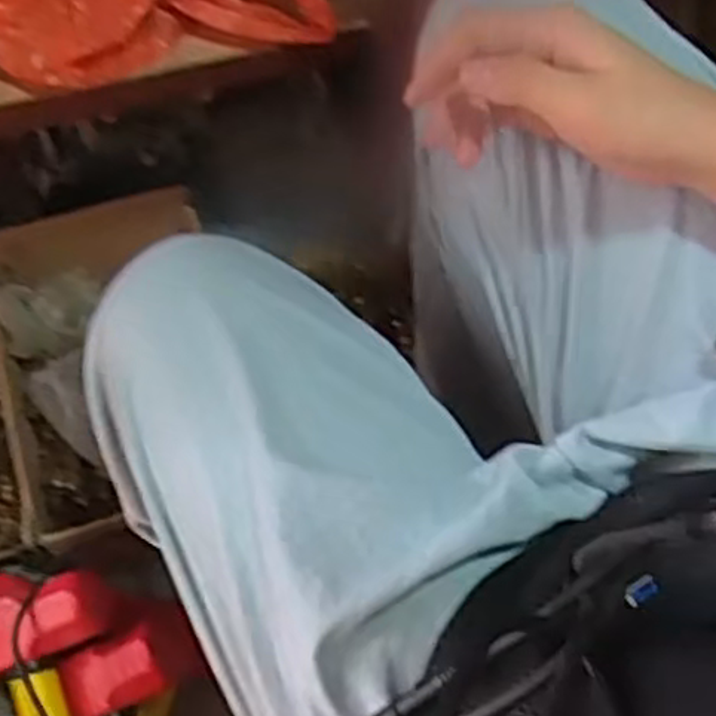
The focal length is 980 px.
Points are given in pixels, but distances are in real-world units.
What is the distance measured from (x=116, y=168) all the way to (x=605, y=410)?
1.890ft

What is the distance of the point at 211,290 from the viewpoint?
0.470 m

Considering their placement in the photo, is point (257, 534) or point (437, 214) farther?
point (437, 214)

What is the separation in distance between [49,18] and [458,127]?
1.068 ft

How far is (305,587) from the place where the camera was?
15.84 inches

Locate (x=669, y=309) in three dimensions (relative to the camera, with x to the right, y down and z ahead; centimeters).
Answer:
(14.3, -2.2, 45.0)

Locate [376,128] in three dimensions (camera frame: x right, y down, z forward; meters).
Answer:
(0.016, -0.194, 0.824)

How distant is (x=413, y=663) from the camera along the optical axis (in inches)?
15.78

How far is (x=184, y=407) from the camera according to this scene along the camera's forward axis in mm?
455

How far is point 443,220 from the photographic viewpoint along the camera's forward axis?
0.521 meters

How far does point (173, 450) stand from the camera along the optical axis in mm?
456

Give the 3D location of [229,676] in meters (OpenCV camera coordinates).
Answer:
(-0.062, 0.153, 0.466)

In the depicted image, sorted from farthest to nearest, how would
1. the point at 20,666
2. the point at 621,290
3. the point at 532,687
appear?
the point at 20,666
the point at 621,290
the point at 532,687

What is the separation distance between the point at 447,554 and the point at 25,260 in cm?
59.4

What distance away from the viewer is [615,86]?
0.389 m

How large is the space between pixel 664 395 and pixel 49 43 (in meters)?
0.447

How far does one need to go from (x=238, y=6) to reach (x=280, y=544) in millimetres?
411

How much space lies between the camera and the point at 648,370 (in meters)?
0.455

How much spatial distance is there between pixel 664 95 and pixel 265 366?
0.207m

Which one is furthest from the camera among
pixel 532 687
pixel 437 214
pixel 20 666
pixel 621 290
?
pixel 20 666

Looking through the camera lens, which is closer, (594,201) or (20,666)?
(594,201)

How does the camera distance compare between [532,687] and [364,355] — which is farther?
[364,355]

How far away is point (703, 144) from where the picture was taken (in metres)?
0.393
